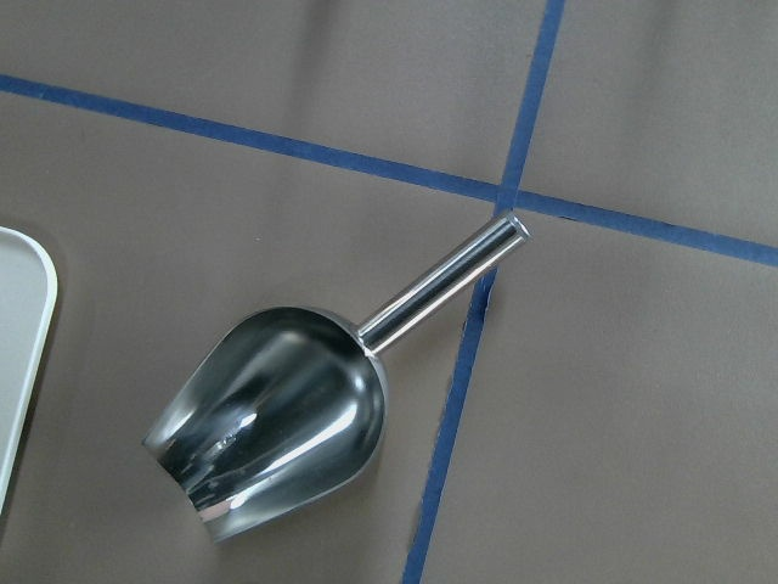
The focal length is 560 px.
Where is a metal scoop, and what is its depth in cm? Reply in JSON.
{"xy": [281, 420], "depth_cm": 29.7}
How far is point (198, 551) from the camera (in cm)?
32.6
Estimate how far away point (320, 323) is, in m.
0.28
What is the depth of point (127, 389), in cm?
33.2
